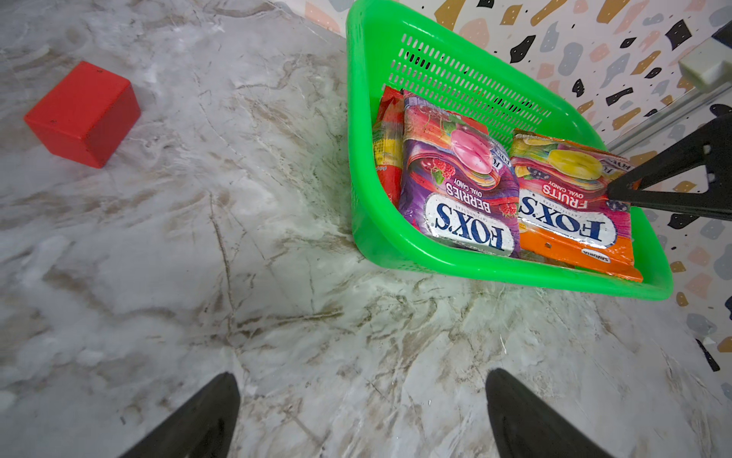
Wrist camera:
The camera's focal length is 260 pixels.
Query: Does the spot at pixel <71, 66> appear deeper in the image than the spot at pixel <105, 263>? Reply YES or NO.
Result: YES
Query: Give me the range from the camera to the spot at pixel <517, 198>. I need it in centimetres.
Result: 23.3
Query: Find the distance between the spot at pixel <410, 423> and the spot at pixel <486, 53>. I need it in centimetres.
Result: 35.9
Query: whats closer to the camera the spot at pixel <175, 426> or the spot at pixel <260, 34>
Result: spot at pixel <175, 426>
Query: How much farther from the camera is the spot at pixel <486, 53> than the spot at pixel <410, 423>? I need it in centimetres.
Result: 9.9
